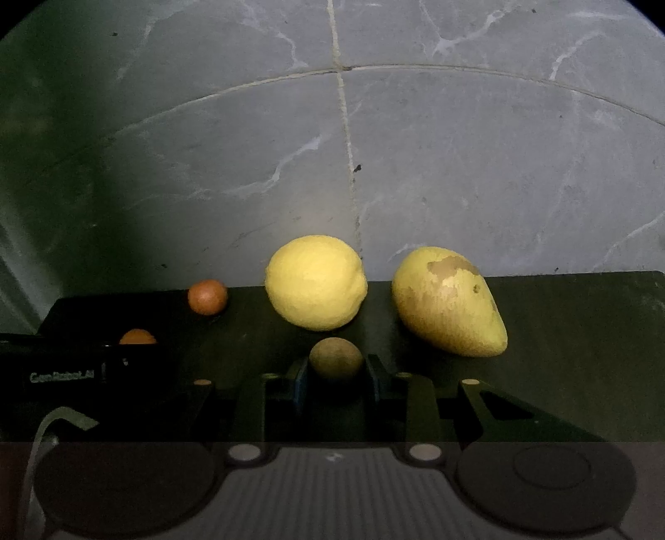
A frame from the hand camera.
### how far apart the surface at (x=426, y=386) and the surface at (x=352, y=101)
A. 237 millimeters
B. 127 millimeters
B.

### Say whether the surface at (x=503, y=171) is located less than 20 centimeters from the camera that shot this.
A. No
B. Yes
B.

